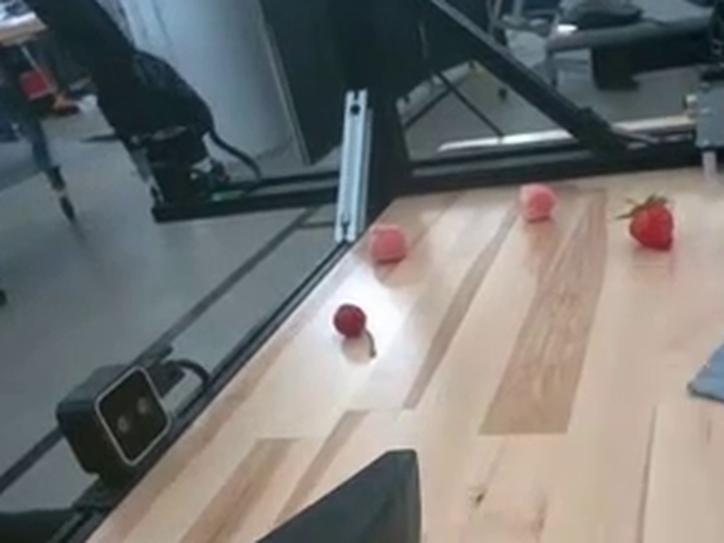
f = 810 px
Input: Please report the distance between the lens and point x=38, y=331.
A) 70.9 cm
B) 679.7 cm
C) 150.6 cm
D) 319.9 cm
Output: D
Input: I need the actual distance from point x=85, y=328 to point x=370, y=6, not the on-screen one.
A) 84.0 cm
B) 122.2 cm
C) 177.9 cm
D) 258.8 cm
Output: D
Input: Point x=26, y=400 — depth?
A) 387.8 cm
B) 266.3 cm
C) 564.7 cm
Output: B
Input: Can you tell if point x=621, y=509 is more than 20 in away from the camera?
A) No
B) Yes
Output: A
